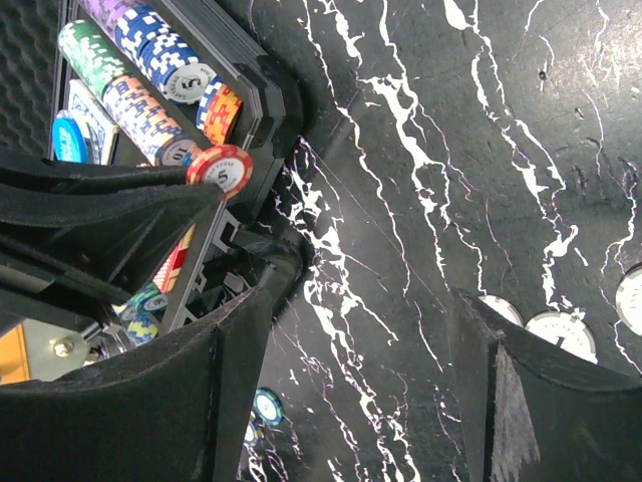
Q: How far forward, along the gripper's axis, is the blue chip seen at (69, 141) from the tips of the jaws? Roughly is fine.
A: 21 centimeters
Q: How far should the hand move laterally to line up with the blue chip seen at (69, 141)? Roughly is fine.
A: 24 centimeters left
